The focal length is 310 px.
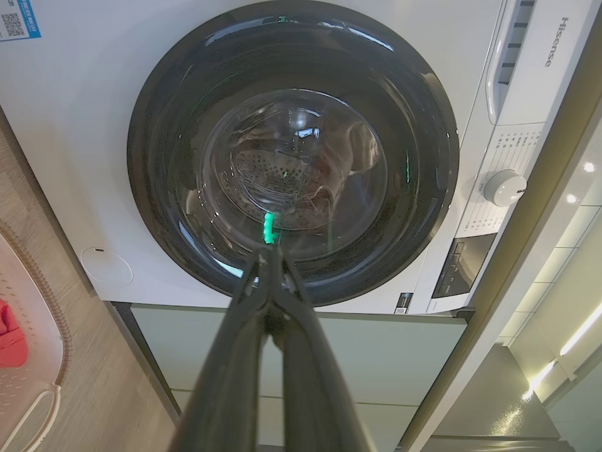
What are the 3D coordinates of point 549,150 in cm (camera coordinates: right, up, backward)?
(35.0, 10.7, -44.5)

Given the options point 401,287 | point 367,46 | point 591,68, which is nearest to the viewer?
point 367,46

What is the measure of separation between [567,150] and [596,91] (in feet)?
0.258

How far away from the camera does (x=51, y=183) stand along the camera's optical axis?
0.498m

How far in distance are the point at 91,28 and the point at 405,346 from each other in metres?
0.834

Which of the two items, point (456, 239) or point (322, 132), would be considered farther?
point (456, 239)

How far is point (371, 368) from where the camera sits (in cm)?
81.4

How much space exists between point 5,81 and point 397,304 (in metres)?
0.763

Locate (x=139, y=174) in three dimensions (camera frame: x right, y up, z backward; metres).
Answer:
(-0.238, 0.076, -0.434)

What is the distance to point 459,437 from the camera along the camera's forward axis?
123.4cm

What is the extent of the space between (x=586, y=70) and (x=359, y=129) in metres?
0.275

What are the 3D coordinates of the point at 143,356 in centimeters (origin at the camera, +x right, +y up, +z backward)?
(-49.0, -40.6, -92.4)

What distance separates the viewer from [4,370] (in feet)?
1.294

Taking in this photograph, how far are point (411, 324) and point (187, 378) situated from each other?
66.5cm

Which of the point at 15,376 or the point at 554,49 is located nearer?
the point at 554,49

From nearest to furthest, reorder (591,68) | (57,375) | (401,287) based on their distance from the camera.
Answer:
1. (591,68)
2. (57,375)
3. (401,287)

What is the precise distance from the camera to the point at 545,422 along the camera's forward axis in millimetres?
1292

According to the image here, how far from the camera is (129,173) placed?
433 millimetres

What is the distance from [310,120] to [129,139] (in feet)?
0.842

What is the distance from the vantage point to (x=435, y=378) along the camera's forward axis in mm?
824

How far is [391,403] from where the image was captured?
0.925 metres

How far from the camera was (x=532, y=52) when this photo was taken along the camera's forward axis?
357mm

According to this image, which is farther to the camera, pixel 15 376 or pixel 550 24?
pixel 15 376
